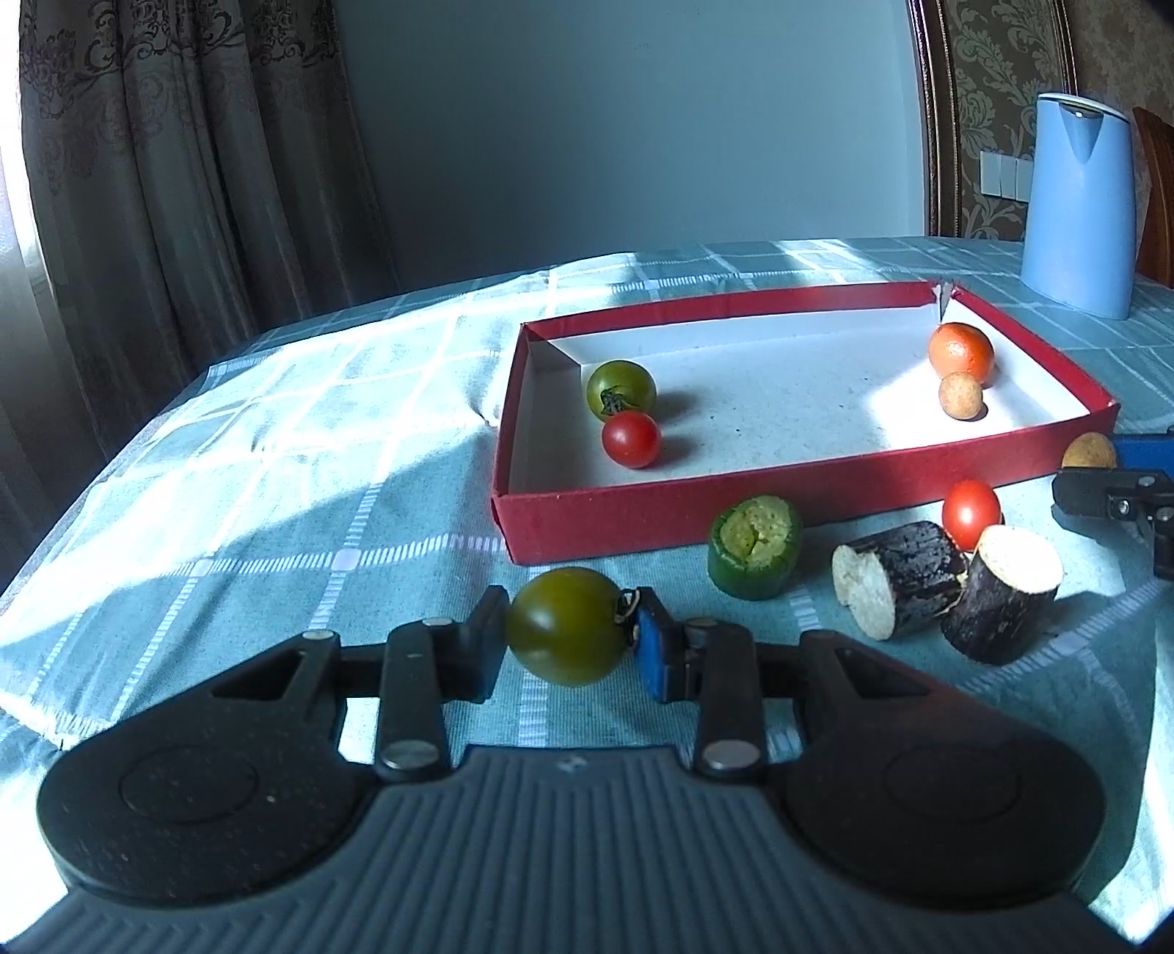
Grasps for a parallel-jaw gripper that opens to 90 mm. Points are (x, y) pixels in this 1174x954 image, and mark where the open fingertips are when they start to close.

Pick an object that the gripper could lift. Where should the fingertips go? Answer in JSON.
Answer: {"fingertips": [[588, 471], [675, 439]]}

